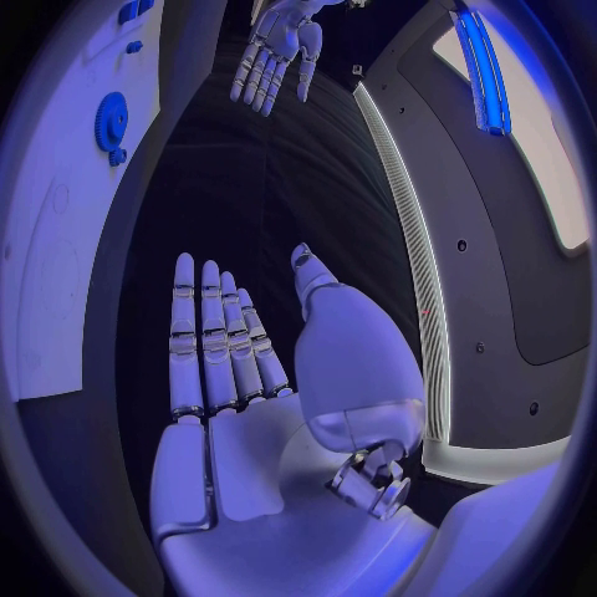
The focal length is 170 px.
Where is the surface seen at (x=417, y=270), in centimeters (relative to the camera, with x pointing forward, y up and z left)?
(131.1, 20.1, -115.4)

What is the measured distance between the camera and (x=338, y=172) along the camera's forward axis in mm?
1053

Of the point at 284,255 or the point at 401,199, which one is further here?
the point at 401,199

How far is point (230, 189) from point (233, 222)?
0.126 meters

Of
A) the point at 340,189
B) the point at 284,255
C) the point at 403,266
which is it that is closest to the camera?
the point at 284,255

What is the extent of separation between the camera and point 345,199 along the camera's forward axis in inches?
39.66

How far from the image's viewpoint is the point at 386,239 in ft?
3.963

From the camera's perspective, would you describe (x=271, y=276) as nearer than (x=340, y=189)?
Yes

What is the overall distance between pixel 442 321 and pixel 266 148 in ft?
5.487

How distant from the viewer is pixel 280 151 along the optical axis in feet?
2.601

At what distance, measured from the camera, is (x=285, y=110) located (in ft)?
2.961

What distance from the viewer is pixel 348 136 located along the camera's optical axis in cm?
131.9

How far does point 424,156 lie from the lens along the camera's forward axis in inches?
48.62

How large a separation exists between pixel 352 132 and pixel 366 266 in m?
1.342

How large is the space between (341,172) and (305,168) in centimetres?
37.2

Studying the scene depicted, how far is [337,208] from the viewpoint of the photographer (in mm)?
944

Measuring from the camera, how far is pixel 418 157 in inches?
51.15

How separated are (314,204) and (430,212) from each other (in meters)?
1.346

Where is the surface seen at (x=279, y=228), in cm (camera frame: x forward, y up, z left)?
(68.7, 23.5, 6.3)

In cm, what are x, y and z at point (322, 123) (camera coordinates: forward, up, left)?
(111.5, 117.6, -24.3)

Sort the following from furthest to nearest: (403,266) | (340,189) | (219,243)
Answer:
(403,266) → (340,189) → (219,243)

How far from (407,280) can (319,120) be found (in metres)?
1.348
